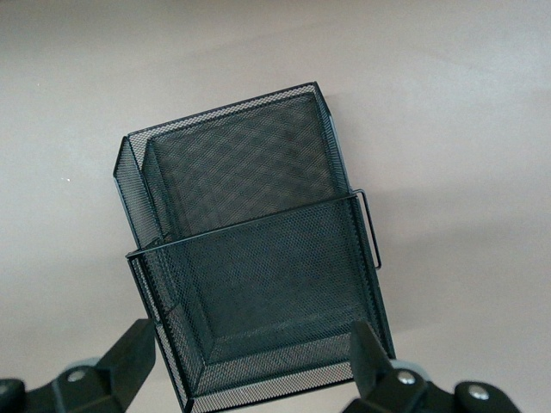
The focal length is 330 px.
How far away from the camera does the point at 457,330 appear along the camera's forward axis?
1.660ft

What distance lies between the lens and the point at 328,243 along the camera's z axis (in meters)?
0.489

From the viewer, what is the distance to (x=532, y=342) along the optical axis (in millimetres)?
505

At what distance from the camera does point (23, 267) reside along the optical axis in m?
0.508

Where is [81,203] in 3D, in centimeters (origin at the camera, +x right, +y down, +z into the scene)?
(-29.2, -0.7, 49.2)

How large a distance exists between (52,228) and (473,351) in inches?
26.45

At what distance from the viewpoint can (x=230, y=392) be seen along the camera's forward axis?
0.387 m

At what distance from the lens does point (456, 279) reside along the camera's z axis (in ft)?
1.622

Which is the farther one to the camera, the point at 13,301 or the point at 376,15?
the point at 13,301

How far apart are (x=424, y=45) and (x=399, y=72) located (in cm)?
4.8

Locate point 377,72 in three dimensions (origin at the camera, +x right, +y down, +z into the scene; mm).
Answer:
(138, -187, 458)

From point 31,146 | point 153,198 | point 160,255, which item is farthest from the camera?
point 31,146

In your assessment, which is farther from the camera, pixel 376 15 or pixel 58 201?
pixel 58 201

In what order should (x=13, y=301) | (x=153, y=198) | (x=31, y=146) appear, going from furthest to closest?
(x=13, y=301) > (x=31, y=146) > (x=153, y=198)

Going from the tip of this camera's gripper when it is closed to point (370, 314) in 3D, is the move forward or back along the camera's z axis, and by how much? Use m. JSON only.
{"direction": "forward", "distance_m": 0.267}

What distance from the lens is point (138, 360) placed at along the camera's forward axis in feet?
0.430

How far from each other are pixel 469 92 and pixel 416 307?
0.320m

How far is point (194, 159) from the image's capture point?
0.477 metres

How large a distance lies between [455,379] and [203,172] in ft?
1.644

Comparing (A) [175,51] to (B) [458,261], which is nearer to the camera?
(A) [175,51]

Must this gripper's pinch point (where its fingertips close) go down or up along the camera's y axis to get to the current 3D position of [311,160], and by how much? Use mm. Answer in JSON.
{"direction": "up", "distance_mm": 127}

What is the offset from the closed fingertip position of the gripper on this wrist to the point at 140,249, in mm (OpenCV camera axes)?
(-133, -16, 184)

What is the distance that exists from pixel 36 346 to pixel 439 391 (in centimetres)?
62.7

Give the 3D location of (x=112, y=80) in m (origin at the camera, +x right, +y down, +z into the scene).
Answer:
(-0.234, -0.180, 0.467)

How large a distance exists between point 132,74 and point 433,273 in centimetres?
52.3

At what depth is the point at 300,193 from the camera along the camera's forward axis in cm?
48.1

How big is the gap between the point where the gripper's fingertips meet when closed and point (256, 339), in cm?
36.2
